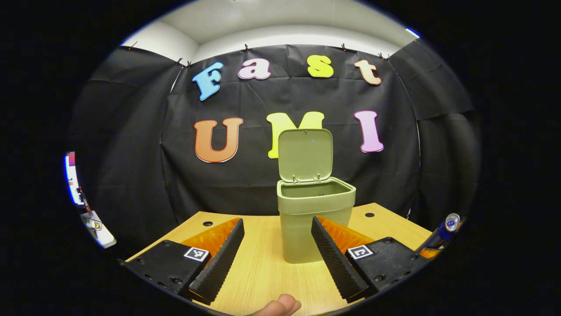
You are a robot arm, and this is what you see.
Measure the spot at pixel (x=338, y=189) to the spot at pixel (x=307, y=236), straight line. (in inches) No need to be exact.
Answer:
7 in
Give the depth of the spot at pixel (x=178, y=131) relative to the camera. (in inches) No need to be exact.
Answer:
27 in
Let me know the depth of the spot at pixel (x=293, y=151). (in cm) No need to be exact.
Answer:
43 cm
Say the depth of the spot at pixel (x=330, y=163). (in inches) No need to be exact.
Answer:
17 in
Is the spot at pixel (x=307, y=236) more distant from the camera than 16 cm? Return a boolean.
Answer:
True
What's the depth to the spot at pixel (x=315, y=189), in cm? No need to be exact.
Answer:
44 cm
